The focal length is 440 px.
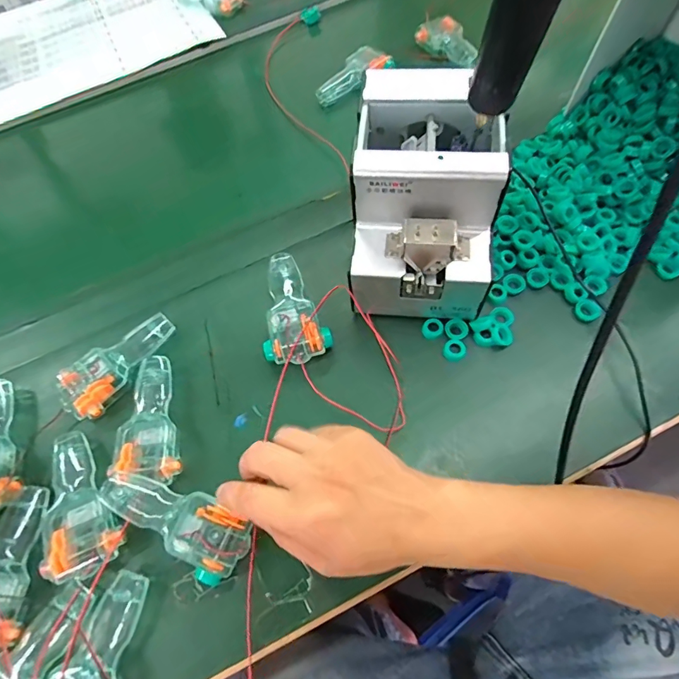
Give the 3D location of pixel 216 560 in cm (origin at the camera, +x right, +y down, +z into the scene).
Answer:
(-9.8, 17.6, 34.9)

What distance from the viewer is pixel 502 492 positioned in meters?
0.30

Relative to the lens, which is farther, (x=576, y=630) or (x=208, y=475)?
(x=576, y=630)

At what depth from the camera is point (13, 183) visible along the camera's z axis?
44.06 inches

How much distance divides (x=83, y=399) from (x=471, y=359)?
1.246 ft

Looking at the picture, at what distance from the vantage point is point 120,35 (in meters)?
0.77

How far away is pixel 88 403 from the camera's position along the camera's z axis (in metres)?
0.42

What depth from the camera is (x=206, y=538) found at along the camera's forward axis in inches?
13.83

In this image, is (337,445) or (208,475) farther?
(208,475)

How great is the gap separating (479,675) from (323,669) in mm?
160

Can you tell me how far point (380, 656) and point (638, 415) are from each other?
365mm

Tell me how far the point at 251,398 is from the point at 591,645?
41.4 cm

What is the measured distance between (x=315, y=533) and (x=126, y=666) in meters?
0.22

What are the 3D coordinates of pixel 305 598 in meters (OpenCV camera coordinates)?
(-0.027, 0.206, 0.350)

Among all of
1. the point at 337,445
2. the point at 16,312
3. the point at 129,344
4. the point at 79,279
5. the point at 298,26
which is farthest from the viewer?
the point at 79,279

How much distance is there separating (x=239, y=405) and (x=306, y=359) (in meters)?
0.08

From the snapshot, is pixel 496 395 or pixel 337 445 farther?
pixel 496 395

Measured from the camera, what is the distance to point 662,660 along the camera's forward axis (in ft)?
1.36

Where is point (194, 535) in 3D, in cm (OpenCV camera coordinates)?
(-11.6, 15.7, 35.0)

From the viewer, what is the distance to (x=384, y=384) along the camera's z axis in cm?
44.0

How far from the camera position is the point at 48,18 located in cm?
83.3

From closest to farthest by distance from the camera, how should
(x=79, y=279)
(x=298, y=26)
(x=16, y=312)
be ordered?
(x=298, y=26) → (x=16, y=312) → (x=79, y=279)

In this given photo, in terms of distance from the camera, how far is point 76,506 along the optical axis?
0.38 m
